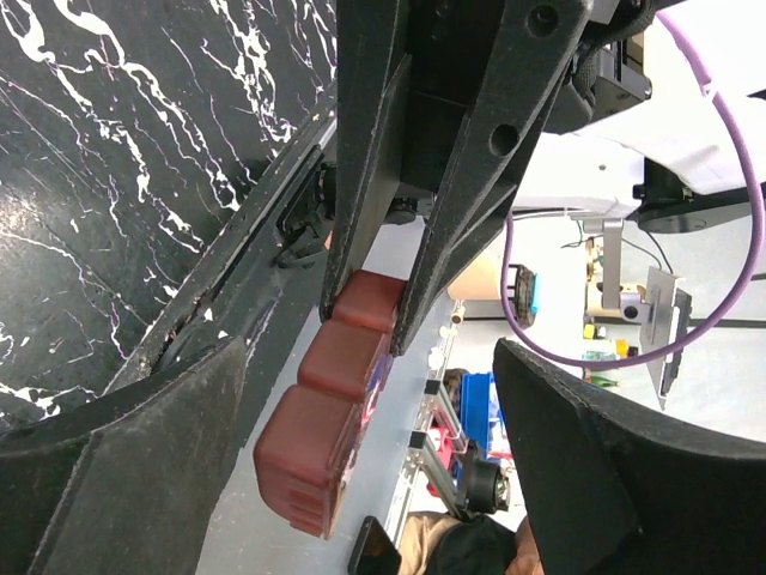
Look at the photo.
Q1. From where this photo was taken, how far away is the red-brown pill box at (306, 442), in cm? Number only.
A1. 12.3

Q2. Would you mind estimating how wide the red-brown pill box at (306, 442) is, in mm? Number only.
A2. 25

